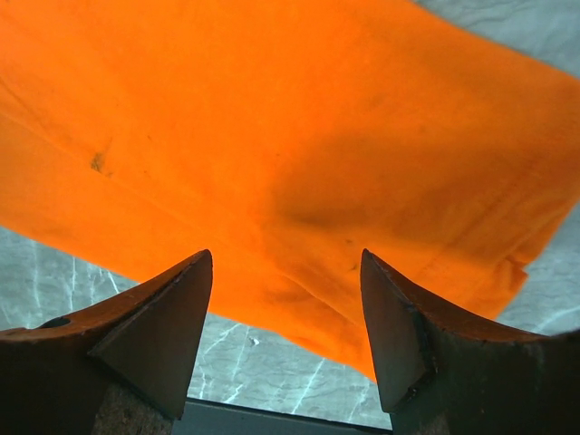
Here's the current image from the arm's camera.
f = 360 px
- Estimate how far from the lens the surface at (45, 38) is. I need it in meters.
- The depth is 0.162 m.
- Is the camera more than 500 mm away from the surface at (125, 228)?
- no
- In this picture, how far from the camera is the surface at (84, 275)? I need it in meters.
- It's roughly 0.239 m from the lens.
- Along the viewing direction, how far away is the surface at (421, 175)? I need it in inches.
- Looks like 6.1 in.
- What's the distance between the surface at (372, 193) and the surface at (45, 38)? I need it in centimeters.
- About 16.5 cm apart.
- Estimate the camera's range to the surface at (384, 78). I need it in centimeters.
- The depth is 14.0 cm.
